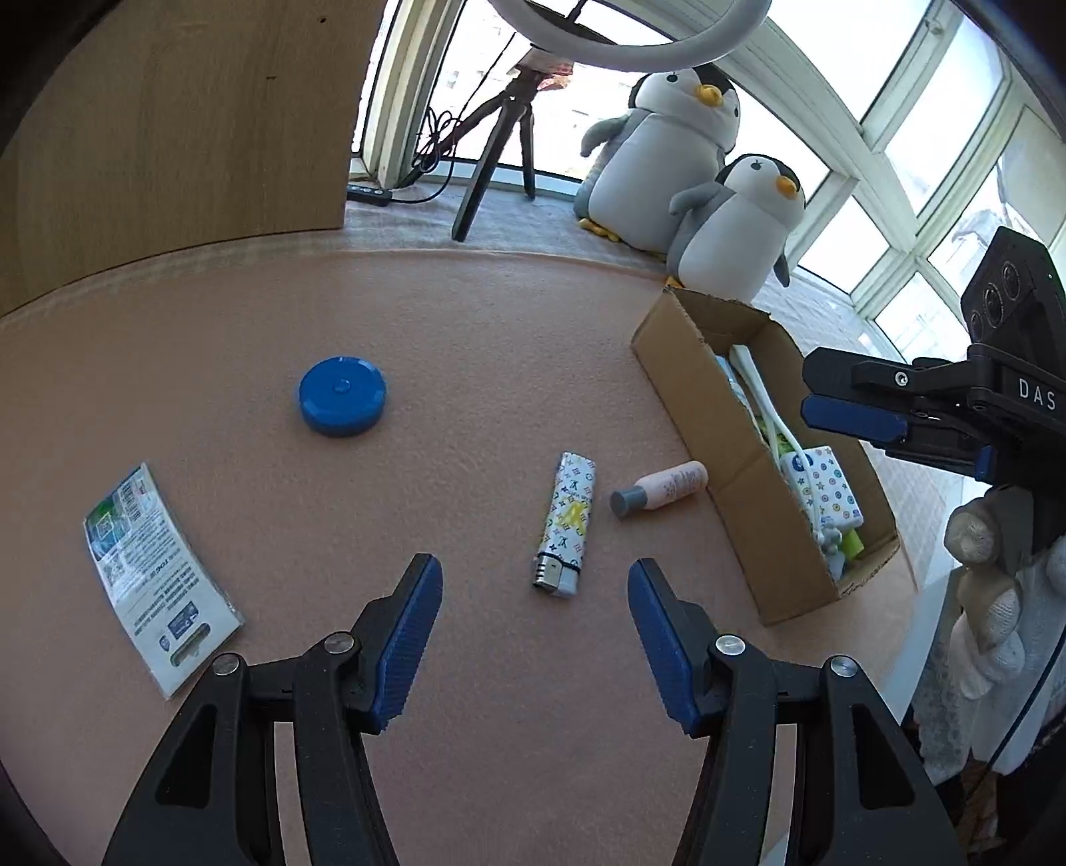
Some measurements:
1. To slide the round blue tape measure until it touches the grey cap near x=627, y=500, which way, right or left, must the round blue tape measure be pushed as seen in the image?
Right
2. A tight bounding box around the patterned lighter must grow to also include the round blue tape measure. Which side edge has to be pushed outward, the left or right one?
Left
